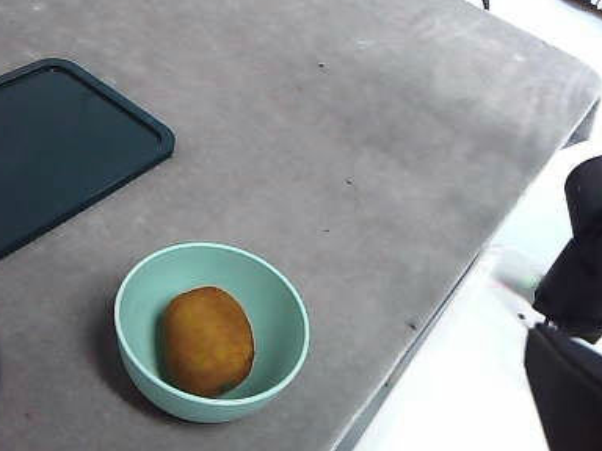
Input: Should the gripper move to the right or to the left in order to pull away from the orange-brown fruit?
(A) right
(B) left
Output: (A) right
Input: Is a 600 millimeters forward movement of the gripper going to overshoot the orange-brown fruit with the fingertips?
(A) Yes
(B) No
Output: (A) Yes
